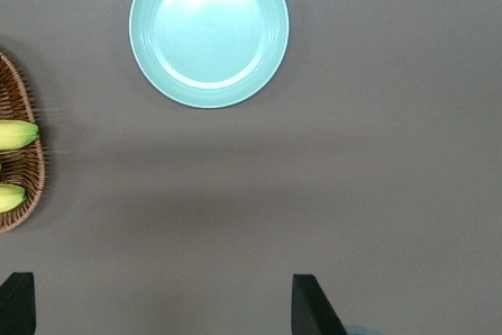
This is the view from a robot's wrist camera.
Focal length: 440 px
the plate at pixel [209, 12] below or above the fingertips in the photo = above
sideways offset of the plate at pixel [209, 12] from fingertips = right by 3.1 centimeters
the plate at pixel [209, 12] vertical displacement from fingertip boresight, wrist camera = up by 16.1 centimeters
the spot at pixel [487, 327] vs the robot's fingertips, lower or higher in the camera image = lower
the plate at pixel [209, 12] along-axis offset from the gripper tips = 40.4 centimeters
